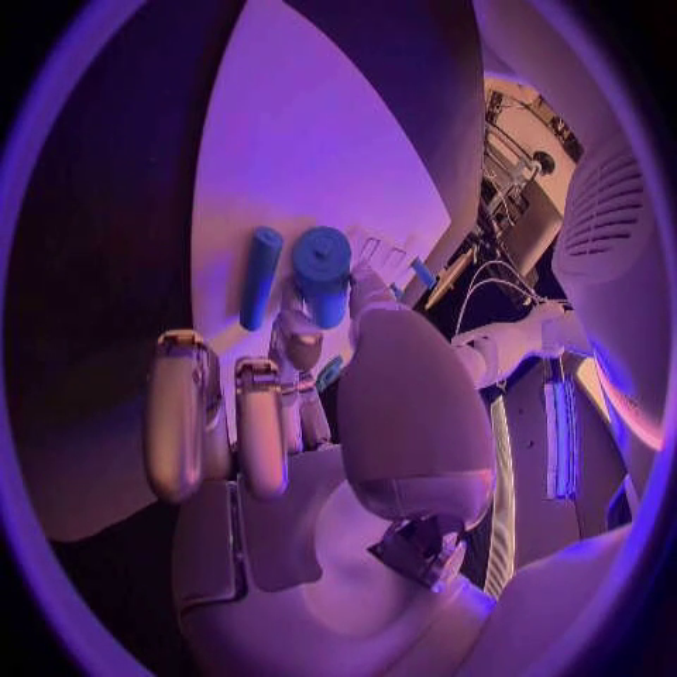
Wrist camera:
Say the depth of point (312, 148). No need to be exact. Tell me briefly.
In this image, the depth of point (312, 148) is roughly 7 cm.
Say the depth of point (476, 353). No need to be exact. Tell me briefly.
In this image, the depth of point (476, 353) is roughly 34 cm.
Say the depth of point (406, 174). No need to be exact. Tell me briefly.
In this image, the depth of point (406, 174) is roughly 13 cm.
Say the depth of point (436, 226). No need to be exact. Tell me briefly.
In this image, the depth of point (436, 226) is roughly 25 cm.
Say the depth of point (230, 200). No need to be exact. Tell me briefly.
In this image, the depth of point (230, 200) is roughly 7 cm.
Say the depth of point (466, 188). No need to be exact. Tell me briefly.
In this image, the depth of point (466, 188) is roughly 24 cm.
